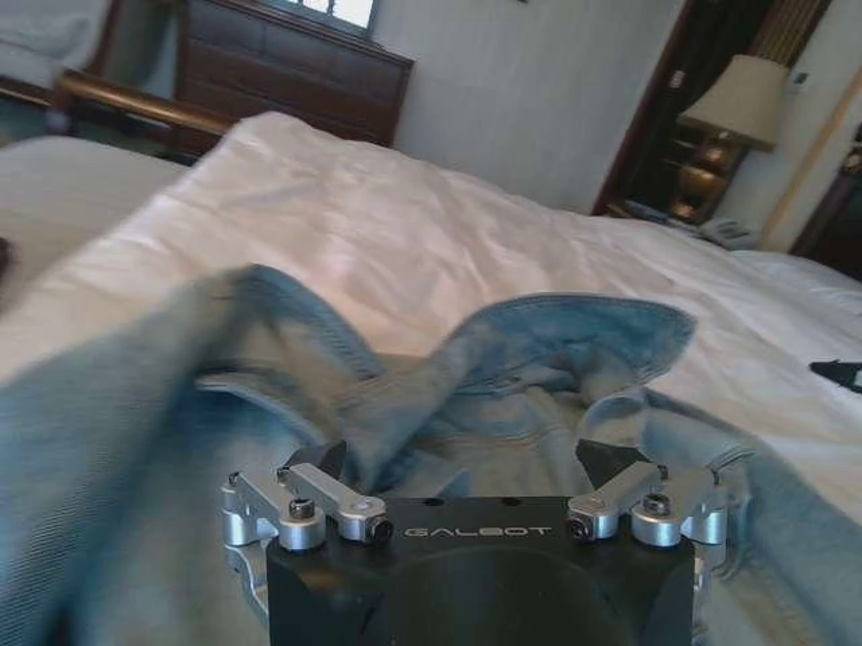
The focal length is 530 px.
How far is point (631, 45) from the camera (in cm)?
339.0
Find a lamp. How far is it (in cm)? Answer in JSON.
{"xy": [737, 111], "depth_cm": 224.0}
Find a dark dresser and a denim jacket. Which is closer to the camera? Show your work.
Dark dresser: pixel (252, 59), depth ≈ 267.1 cm
Denim jacket: pixel (124, 431), depth ≈ 23.0 cm
Comparison: 23.0 < 267.1
Closer: denim jacket
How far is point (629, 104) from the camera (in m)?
3.564
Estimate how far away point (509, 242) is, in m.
1.069
